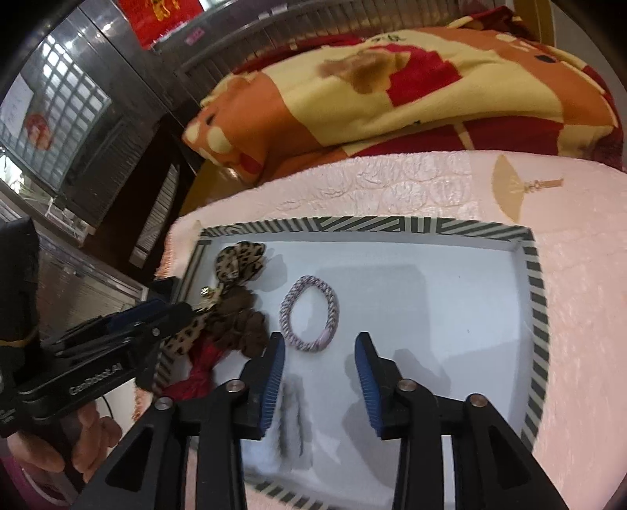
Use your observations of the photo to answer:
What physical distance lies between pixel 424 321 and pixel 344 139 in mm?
193

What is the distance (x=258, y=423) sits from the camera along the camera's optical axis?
66 mm

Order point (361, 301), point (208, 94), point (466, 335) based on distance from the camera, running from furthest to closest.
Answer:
1. point (208, 94)
2. point (361, 301)
3. point (466, 335)

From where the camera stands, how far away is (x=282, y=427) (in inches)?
5.85

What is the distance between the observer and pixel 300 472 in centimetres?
15.0

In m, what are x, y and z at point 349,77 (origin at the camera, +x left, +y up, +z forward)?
(-0.032, 0.190, 0.169)

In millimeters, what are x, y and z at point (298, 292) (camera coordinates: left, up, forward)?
(16, -14, 216)

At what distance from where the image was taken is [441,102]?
163mm

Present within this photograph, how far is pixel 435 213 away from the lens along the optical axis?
0.649 feet

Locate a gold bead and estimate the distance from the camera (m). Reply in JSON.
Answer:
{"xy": [206, 292], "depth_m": 0.223}

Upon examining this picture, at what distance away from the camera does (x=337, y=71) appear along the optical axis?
0.578 feet

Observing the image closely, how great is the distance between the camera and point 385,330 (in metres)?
0.177

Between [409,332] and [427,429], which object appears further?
[409,332]

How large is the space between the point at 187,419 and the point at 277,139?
246 mm

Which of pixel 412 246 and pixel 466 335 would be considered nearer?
pixel 466 335

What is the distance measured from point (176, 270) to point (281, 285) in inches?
6.93

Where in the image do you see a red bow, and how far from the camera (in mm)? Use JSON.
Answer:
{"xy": [200, 365], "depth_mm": 201}

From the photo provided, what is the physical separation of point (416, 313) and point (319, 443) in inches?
5.03

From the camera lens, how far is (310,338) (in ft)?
0.642

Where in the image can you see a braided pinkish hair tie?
[309, 314]

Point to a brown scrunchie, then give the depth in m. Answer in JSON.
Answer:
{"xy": [243, 321], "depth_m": 0.204}
